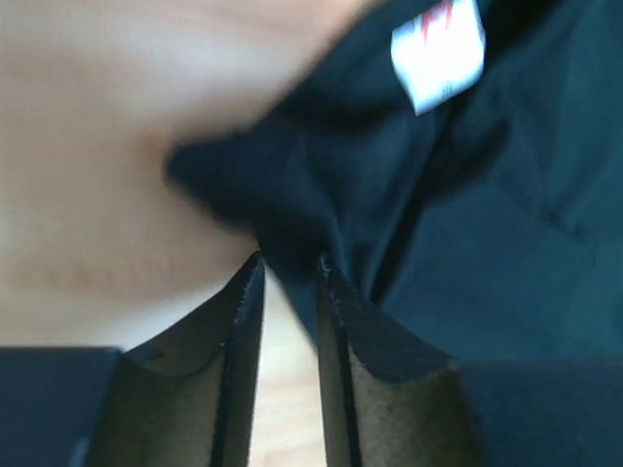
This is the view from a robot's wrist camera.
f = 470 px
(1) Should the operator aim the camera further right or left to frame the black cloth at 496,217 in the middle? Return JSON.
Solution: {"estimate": "right"}
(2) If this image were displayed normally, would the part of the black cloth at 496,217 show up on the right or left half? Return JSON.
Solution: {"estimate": "right"}
